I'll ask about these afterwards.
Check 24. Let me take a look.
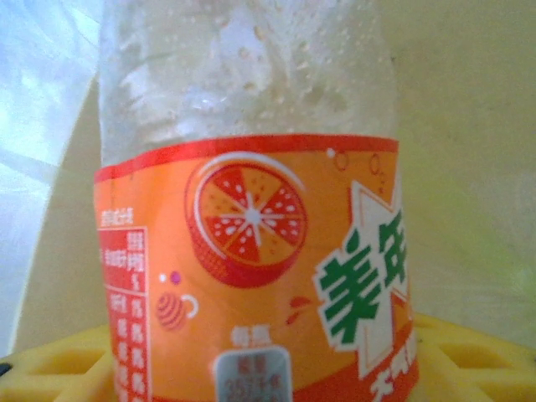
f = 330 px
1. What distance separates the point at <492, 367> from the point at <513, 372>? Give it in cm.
0.4 cm
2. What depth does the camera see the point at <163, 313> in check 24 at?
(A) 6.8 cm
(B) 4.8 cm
(B)
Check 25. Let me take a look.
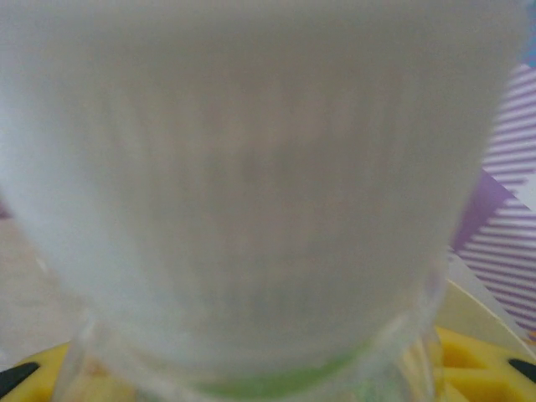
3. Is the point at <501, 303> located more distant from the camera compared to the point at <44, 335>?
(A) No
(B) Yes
(A)
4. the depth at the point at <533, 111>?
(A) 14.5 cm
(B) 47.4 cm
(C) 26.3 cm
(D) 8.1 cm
(C)
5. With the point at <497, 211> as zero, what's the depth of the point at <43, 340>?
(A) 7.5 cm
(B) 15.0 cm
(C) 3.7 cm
(B)
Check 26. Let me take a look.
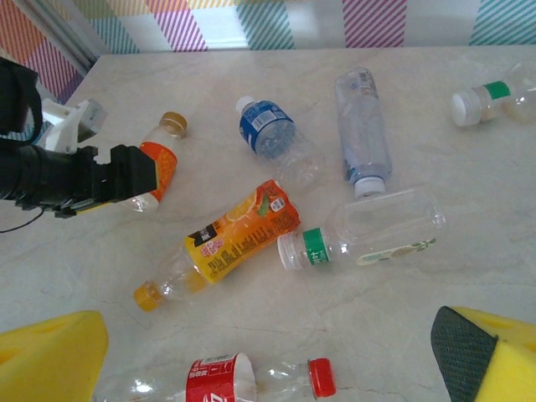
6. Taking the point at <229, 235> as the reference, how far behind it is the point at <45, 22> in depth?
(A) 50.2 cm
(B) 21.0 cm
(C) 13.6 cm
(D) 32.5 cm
(D)
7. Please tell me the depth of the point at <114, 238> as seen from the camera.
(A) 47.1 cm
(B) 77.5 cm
(A)
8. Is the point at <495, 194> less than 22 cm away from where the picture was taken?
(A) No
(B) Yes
(A)
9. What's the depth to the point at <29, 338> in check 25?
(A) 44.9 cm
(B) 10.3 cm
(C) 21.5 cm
(A)
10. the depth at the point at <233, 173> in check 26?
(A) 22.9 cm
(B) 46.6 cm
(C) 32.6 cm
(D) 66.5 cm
(B)
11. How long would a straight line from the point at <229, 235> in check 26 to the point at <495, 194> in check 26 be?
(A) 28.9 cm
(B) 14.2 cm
(A)
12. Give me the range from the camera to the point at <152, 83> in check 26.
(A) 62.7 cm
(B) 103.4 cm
(A)
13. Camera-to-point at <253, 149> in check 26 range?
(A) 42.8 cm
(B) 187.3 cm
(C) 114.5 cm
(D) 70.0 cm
(A)
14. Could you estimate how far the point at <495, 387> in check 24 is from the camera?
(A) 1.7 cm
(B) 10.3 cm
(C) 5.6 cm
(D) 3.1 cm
(C)
